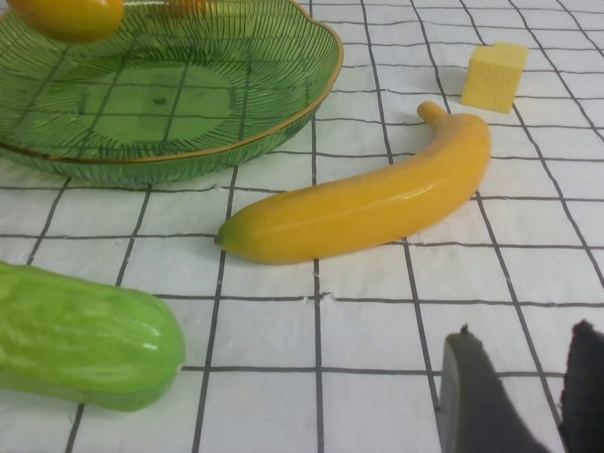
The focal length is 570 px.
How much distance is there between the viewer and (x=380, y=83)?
0.442 meters

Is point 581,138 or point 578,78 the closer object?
point 581,138

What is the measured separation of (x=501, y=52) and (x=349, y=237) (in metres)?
0.207

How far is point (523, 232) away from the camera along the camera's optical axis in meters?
0.322

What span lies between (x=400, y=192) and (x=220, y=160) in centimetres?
10.3

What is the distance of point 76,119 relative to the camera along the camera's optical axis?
391 millimetres

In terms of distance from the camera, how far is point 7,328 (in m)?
0.210

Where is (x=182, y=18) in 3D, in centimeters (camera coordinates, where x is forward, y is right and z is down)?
(46.3, -9.5, -16.6)

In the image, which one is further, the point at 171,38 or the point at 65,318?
the point at 171,38

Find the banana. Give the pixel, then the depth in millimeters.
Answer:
(365, 201), 289 millimeters

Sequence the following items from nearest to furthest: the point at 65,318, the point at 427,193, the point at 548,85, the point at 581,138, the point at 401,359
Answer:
the point at 65,318 → the point at 401,359 → the point at 427,193 → the point at 581,138 → the point at 548,85

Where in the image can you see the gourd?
(42,331)

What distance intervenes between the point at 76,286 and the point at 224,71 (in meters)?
0.264

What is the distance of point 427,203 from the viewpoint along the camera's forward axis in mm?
300

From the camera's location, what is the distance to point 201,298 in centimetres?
28.1

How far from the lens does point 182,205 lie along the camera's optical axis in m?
0.330

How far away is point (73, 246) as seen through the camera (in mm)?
305

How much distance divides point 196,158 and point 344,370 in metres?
0.138

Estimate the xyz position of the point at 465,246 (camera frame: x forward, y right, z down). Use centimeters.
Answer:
(31.2, 8.9, 1.1)
